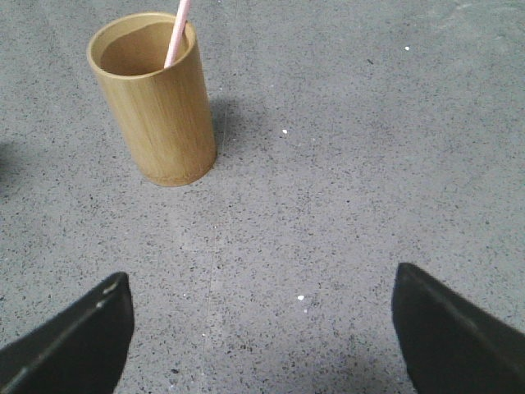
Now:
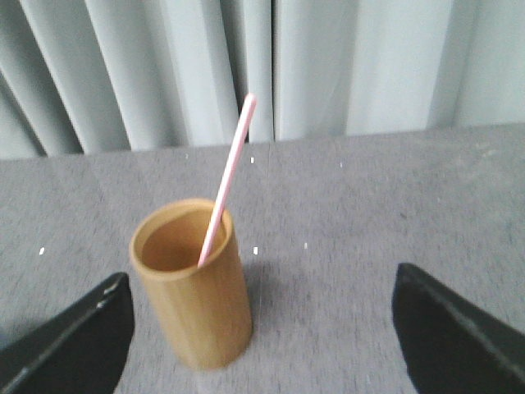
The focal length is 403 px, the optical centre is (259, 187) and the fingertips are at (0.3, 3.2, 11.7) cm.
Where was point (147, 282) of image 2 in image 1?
[107, 84]
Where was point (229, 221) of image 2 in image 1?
[192, 33]
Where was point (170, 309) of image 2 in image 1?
[133, 116]
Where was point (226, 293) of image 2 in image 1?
[190, 106]
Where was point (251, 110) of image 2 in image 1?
out of view
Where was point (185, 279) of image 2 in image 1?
[147, 83]
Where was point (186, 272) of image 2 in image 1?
[147, 76]
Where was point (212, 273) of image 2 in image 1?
[175, 83]
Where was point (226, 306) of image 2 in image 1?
[190, 120]
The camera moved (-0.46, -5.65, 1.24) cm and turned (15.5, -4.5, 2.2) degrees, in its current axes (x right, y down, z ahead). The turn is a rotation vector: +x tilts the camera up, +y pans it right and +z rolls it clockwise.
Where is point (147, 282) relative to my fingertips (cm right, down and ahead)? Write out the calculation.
In image 1: (107, 84)
Lens distortion: small
Corrected for the turn = (107, 84) rotated by (-15.5, 4.5, -2.2) degrees = (145, 201)
Parallax in y = 201 - 282 = -81 px
Pixels from centre = 201 - 187 = 14 px
Depth = (focal length * move down - pixels from centre * move ahead) / parallax = (403 * (-5.65) - 14 * 1.24) / (-81) = (-2276.95 - 17.36) / (-81) = -2294.31 / (-81) = 28.3 cm
Right of the camera = (x - centre x) * depth / focal length = (147 - 259) * 28.3 / 403 = -7.9 cm
Down from the camera = (y - centre y) * depth / focal length = (282 - 187) * 28.3 / 403 = 6.7 cm
Offset = (right, down, depth) - fingertips = (-7.9, 6.7, 28.3) - (0.3, 3.2, 11.7) = (-8.2, 3.5, 16.6) cm
Between the fingers? no
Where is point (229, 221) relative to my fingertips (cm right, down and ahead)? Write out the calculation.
In image 1: (192, 33)
Lens distortion: small
Corrected for the turn = (192, 33) rotated by (-15.5, 4.5, -2.2) degrees = (224, 152)
Parallax in y = 152 - 221 = -69 px
Pixels from centre = 152 - 187 = -35 px
Depth = (focal length * move down - pixels from centre * move ahead) / parallax = (403 * (-5.65) - (-35) * 1.24) / (-69) = (-2276.95 - (-43.4)) / (-69) = -2233.55 / (-69) = 32.4 cm
Right of the camera = (x - centre x) * depth / focal length = (229 - 259) * 32.4 / 403 = -2.4 cm
Down from the camera = (y - centre y) * depth / focal length = (221 - 187) * 32.4 / 403 = 2.7 cm
Offset = (right, down, depth) - fingertips = (-2.4, 2.7, 32.4) - (0.3, 3.2, 11.7) = (-2.7, -0.5, 20.7) cm
Between the fingers? no
